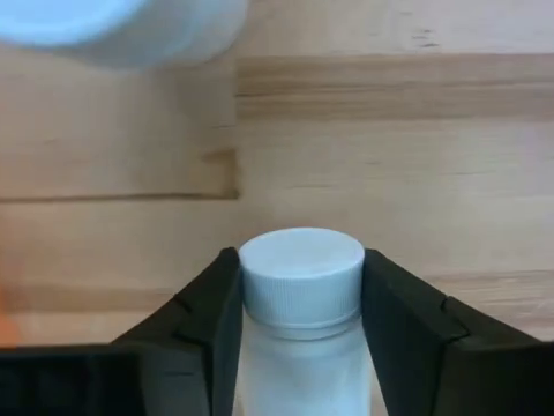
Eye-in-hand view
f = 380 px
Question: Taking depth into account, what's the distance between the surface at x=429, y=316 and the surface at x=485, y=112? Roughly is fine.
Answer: 77 mm

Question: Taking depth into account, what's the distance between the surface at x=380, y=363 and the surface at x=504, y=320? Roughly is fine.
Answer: 85 mm

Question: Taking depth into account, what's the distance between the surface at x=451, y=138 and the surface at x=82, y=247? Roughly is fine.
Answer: 128 mm

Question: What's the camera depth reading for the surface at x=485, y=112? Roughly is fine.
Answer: 115 mm

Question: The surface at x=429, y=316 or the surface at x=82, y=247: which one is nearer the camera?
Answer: The surface at x=429, y=316

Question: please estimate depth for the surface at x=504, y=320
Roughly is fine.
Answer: 143 mm

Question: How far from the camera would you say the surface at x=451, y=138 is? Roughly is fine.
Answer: 118 mm

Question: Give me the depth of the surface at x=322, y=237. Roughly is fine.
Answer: 115 mm

